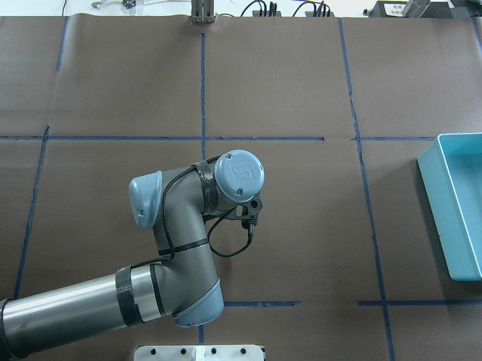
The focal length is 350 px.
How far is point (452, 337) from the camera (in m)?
0.737
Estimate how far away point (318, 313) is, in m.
0.753
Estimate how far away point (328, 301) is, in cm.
76.0
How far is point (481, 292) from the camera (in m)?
0.769
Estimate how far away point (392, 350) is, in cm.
73.0
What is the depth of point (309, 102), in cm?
93.8
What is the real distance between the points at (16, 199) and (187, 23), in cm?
66.9
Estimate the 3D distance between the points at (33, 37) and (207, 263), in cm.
90.0
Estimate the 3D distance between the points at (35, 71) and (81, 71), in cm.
12.8
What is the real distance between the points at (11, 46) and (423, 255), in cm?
119.4
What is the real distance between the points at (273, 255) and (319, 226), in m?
0.130
